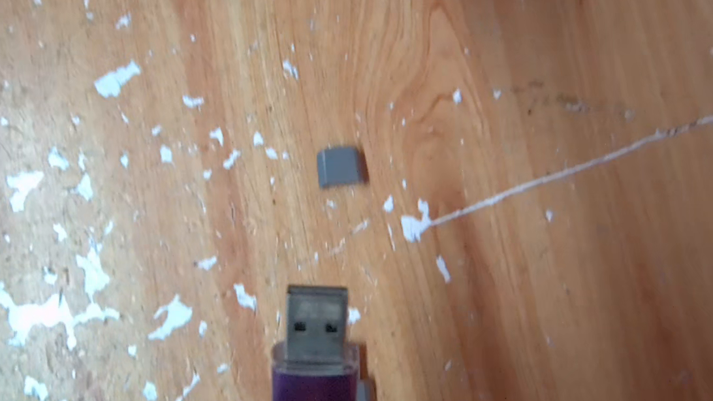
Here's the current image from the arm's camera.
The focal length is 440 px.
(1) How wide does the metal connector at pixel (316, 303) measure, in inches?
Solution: 0.5
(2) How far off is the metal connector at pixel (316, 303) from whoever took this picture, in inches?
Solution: 3.7
